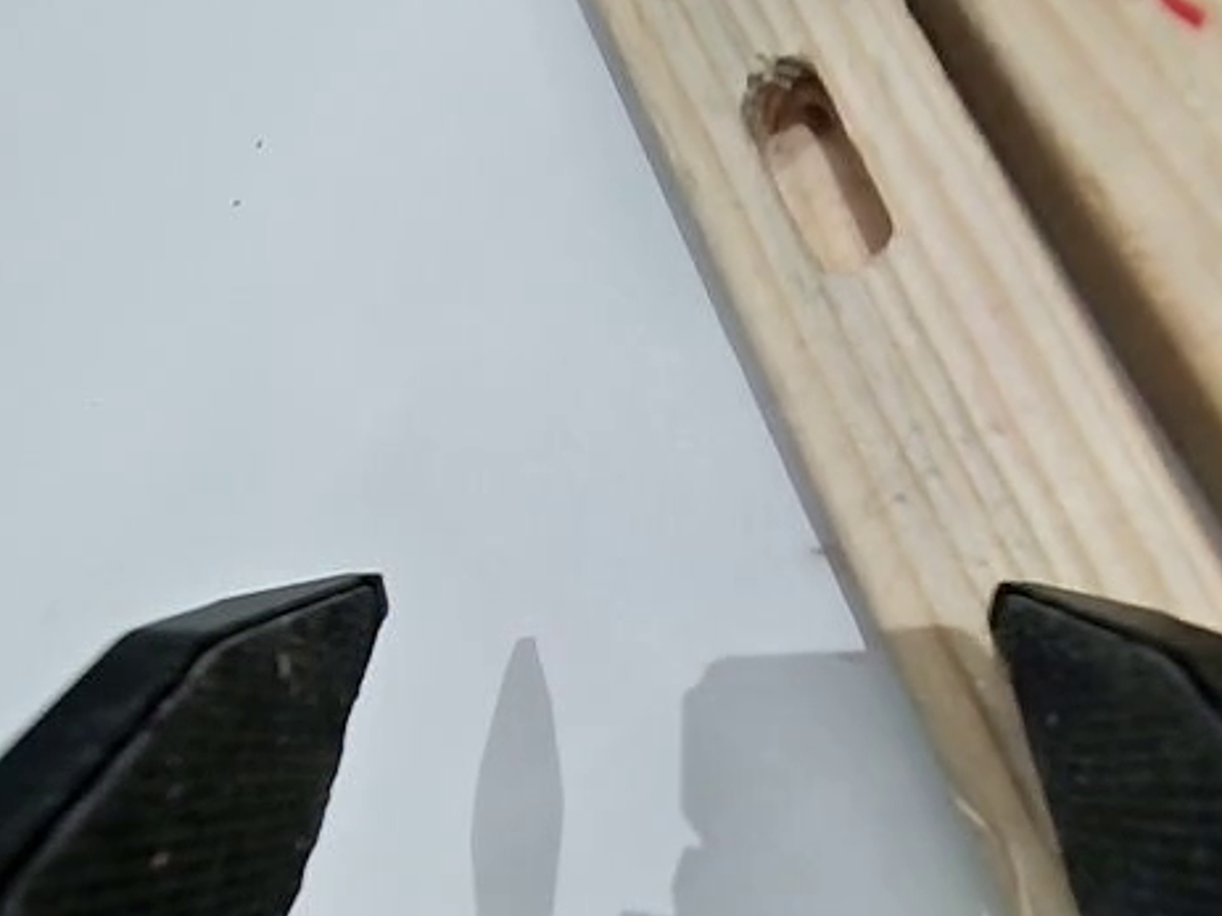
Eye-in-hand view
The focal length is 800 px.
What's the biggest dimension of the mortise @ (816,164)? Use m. 0.033 meters.
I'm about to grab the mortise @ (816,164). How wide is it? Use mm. 12 millimeters.
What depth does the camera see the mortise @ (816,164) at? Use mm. 114 millimeters.
